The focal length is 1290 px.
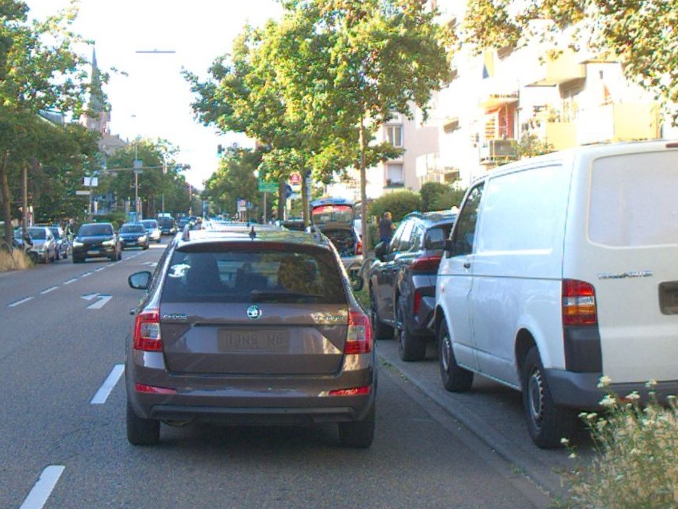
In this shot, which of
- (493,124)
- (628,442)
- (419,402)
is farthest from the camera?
(493,124)

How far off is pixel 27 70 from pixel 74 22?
232 centimetres

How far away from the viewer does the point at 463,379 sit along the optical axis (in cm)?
1180

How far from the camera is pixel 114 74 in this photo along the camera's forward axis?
45426 millimetres

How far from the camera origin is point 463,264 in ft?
36.7

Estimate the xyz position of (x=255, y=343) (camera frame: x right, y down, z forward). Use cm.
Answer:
(-52, 53, 809)

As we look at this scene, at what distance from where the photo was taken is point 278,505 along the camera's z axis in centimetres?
724

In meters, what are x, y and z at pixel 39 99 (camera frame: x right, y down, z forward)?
(-11.22, -5.53, 47.73)

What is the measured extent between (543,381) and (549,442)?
0.42 meters

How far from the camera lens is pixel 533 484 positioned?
7902 mm

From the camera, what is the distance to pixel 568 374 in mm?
8430

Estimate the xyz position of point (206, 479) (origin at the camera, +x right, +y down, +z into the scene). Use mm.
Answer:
(-805, 1297, 7811)

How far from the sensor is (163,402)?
26.4ft

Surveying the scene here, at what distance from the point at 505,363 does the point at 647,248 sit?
6.47 feet

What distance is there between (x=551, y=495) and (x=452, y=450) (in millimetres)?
1546

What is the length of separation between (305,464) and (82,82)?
125ft

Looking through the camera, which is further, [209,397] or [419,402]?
[419,402]

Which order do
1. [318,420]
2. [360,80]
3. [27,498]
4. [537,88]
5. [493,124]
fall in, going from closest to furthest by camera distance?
[27,498] < [318,420] < [360,80] < [537,88] < [493,124]

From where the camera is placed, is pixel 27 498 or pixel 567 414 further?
pixel 567 414

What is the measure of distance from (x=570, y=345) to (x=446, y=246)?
11.0 feet

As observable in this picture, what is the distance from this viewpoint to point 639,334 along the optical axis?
8.25m

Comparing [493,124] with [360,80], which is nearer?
[360,80]

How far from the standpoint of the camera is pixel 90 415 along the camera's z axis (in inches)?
405
